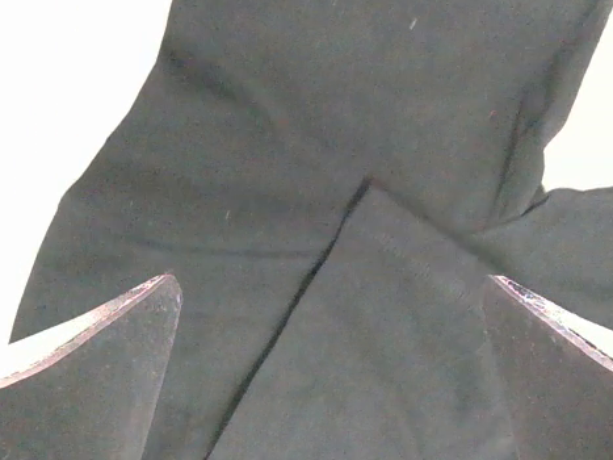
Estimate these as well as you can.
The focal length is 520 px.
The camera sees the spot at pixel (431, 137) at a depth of 23.8 centimetres.
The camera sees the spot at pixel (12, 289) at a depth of 23.7 centimetres.
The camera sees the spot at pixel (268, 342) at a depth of 25.1 centimetres.
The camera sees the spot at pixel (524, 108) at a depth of 23.9 centimetres.
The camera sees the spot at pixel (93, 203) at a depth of 23.2 centimetres.
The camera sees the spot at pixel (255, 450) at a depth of 25.8 centimetres.
